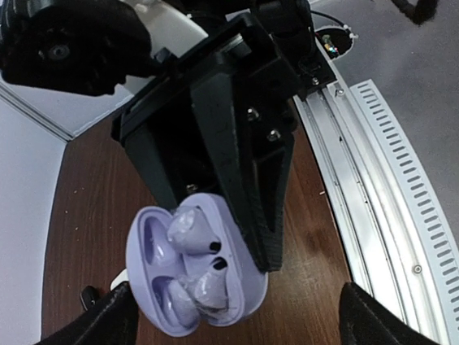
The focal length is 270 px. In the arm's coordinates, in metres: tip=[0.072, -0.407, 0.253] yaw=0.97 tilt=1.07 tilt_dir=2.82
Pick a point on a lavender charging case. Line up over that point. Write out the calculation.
Lavender charging case: at (153, 263)
Going straight down, the gripper lands at: (238, 300)
Gap right in the picture ≈ -0.020 m
Gap up in the picture ≈ 0.011 m
Picture right, in the arm's axes = (cos(yaw), sin(yaw)) = (cos(0.97), sin(0.97)) = (0.565, 0.825)
Picture up, in the arm's axes = (-sin(yaw), cos(yaw)) = (-0.825, 0.565)
Move = gap right * picture right + gap up * picture up = -0.020 * (0.565, 0.825) + 0.011 * (-0.825, 0.565) = (-0.020, -0.010) m
New position = tip + move = (0.072, -0.407) + (-0.020, -0.010) = (0.052, -0.417) m
Length of the move = sqrt((-0.020)^2 + (-0.010)^2) = 0.022 m
Lined up to begin with (within 0.02 m)? 0.022 >= 0.02, so no
